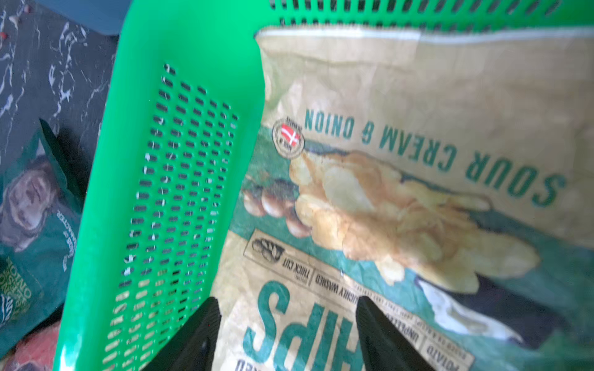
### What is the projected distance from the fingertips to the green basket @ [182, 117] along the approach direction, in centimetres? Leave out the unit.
8.3

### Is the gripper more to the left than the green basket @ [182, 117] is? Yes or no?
no

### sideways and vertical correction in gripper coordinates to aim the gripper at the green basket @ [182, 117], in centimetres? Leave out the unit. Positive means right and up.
-7.3, 6.4

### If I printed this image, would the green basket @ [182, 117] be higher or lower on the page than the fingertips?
higher

